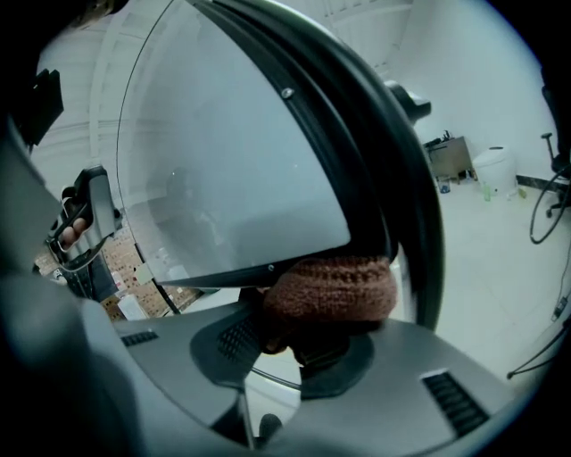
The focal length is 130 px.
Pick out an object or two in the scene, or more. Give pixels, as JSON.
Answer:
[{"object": "brown knitted cloth", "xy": [331, 290]}]

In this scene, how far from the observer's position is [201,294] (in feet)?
8.478

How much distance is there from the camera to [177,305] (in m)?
2.087
